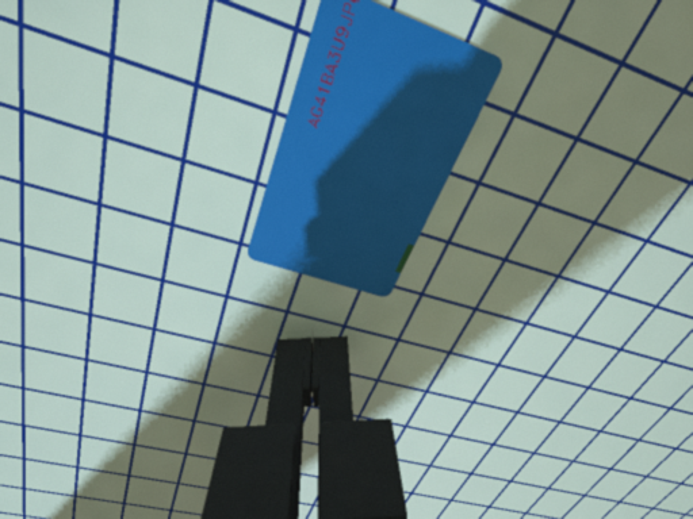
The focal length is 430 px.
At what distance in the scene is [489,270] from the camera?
0.155m

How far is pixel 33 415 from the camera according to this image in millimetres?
180

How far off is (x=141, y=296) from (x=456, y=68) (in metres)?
0.130

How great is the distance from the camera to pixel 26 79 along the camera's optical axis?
11.8 cm

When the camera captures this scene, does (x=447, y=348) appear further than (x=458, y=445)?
No

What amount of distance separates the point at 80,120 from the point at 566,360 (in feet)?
0.646

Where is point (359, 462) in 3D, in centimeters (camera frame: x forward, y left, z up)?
(11.3, -0.3, -5.4)

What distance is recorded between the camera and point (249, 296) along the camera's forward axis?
0.156m

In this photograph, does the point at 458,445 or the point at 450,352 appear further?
the point at 458,445

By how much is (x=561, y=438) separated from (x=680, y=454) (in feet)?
0.220

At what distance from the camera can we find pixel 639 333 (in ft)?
0.569

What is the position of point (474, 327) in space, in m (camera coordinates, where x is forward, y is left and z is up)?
(0.168, -0.051, -0.027)

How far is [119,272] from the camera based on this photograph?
0.488 feet

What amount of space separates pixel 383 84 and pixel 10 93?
0.105 meters

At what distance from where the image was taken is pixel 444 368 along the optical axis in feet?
0.583

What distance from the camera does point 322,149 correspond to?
13.0 centimetres

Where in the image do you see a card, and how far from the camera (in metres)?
(367, 143), 0.130 metres
